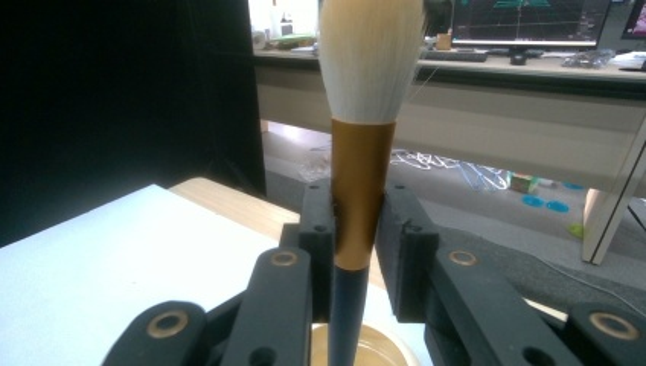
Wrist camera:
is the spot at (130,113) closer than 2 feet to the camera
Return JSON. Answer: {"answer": false}
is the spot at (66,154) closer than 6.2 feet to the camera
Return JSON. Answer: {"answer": true}
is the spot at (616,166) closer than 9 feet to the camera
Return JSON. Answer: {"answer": true}
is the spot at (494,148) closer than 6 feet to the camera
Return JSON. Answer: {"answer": true}
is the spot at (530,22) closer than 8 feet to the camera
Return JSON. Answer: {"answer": true}
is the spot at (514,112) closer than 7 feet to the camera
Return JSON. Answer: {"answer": true}
